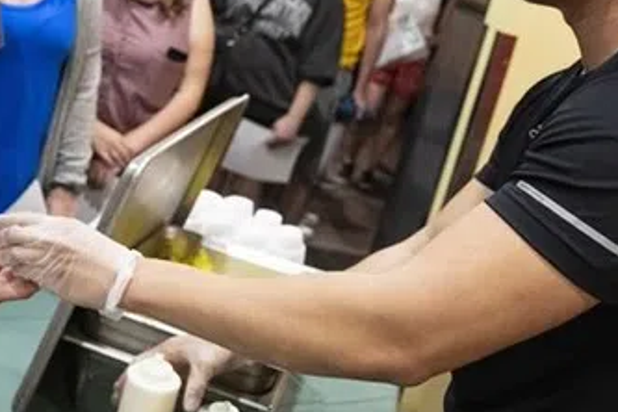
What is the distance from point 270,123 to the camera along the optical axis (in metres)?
3.85

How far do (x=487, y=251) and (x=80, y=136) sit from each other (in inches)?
63.7

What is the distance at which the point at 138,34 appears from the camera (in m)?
2.83

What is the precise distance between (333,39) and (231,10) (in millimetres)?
409

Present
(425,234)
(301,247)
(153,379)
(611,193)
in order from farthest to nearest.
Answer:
1. (301,247)
2. (425,234)
3. (153,379)
4. (611,193)

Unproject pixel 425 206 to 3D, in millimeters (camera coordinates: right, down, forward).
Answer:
(404, -2, 3612)

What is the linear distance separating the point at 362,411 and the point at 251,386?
46 centimetres

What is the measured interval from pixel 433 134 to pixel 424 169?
0.45 feet

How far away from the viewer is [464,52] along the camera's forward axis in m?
3.41

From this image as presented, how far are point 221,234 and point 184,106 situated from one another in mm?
953

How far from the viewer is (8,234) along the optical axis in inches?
50.2

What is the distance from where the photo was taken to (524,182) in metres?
1.13

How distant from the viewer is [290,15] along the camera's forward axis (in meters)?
3.72

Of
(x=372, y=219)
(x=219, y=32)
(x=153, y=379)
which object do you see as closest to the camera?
(x=153, y=379)

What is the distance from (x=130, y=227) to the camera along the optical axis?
4.79ft

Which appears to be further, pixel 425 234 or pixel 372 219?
pixel 372 219

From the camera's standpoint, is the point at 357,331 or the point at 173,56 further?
the point at 173,56

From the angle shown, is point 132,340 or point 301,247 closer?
point 132,340

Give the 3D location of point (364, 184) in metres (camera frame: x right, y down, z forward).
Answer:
(0.37, -0.15, 6.99)

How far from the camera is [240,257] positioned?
6.51ft

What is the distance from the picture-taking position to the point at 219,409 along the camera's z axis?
1.37 metres

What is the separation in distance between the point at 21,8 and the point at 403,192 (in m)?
2.00

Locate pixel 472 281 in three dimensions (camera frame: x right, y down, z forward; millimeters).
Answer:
(173, 79, 1123)
